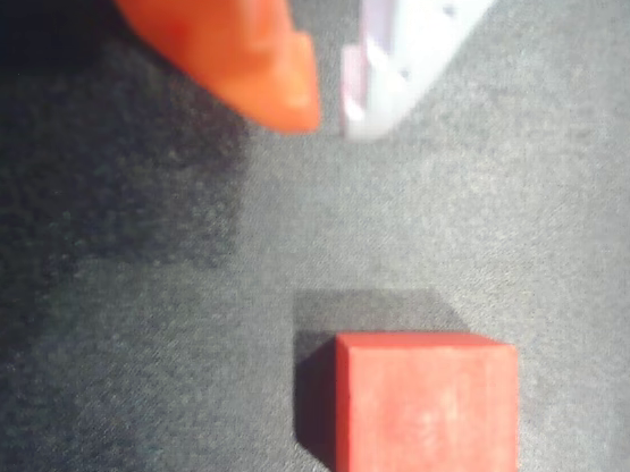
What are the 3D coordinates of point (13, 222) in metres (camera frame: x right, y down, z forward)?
(-0.038, -0.002, 0.093)

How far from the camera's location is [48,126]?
9.5 centimetres

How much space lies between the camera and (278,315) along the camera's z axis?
9.7 cm

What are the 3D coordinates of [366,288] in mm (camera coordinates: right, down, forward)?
(7, 7, 98)

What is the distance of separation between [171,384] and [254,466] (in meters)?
0.015

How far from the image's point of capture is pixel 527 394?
10.1 centimetres

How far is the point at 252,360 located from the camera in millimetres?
96

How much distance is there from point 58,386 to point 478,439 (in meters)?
0.052

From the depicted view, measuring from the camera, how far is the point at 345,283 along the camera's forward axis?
98 millimetres

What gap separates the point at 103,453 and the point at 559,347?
0.062m

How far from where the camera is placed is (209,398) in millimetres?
94

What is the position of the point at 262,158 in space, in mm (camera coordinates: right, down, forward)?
(-7, -10, 98)

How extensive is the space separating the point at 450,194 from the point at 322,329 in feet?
0.083

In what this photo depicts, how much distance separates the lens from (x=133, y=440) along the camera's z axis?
0.093m

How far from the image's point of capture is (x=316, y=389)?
0.316ft

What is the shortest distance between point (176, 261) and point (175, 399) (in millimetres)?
18

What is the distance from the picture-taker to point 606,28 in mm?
106

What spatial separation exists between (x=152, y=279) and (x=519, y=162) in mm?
52
